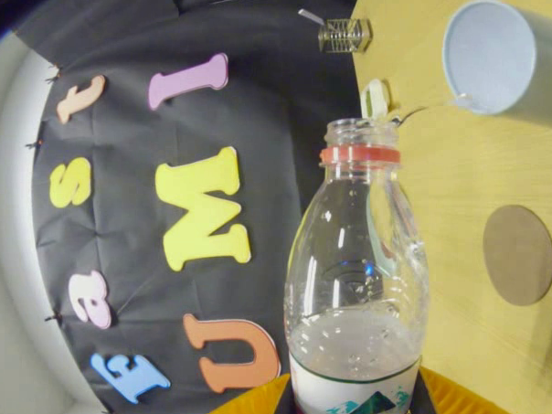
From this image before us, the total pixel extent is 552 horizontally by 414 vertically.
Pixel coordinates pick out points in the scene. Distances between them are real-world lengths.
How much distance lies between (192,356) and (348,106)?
921mm

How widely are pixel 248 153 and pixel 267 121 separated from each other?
10.8cm

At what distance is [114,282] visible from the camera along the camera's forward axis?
0.836 m

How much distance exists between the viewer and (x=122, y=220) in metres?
0.837

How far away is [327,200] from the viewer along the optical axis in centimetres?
10.0

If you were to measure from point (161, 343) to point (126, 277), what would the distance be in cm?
25.4

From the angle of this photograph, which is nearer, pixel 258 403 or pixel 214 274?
pixel 258 403

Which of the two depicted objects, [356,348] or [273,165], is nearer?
[356,348]

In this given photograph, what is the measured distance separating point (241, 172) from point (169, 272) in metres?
0.374

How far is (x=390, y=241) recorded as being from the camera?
9.1 cm

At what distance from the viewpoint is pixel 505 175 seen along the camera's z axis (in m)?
0.208

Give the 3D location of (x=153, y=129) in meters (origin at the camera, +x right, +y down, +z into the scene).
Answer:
(-0.382, -0.278, 0.832)

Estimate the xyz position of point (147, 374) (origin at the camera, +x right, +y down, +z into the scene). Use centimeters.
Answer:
(-49.1, 60.8, 81.4)

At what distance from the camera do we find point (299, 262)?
0.334ft

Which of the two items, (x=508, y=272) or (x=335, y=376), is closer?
(x=335, y=376)

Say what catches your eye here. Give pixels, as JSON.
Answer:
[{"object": "pale blue cup", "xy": [533, 67]}, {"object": "clear plastic bottle", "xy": [355, 281]}, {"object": "round brown coaster", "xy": [519, 253]}]

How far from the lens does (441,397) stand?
0.080 m

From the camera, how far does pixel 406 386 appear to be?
0.086 m
